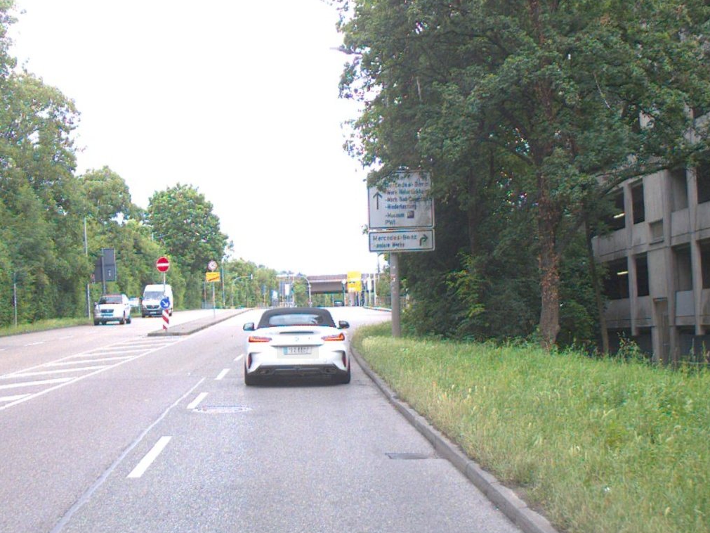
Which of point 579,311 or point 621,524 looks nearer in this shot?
point 621,524

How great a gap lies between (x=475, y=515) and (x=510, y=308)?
26470 millimetres

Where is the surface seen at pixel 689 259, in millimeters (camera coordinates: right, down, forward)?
(12565, -229, 43736)

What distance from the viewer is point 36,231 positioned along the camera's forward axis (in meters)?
64.8

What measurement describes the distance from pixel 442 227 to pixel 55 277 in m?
37.5

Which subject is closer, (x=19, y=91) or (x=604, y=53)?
(x=604, y=53)

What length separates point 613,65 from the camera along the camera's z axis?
78.5 ft

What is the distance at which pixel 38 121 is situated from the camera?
216ft

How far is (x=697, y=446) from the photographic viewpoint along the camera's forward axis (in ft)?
26.8

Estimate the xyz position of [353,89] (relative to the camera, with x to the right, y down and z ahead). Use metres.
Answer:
(-0.04, -4.01, 27.23)

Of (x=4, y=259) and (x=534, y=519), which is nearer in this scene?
(x=534, y=519)

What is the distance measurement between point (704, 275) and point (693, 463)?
37516 millimetres

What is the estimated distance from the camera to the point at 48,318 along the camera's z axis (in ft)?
213

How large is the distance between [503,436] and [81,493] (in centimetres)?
360

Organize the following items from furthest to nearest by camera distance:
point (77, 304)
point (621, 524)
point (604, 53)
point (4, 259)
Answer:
point (77, 304), point (4, 259), point (604, 53), point (621, 524)

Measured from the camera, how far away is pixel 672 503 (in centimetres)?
684

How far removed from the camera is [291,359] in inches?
735

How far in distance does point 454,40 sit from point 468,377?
442 inches

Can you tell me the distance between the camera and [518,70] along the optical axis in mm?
22368

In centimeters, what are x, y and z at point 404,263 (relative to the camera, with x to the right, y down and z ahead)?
(164, -9, 3819)

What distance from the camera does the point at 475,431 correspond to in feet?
34.1

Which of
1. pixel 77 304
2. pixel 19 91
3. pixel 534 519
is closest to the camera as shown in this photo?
pixel 534 519

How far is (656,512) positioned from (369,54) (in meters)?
21.7
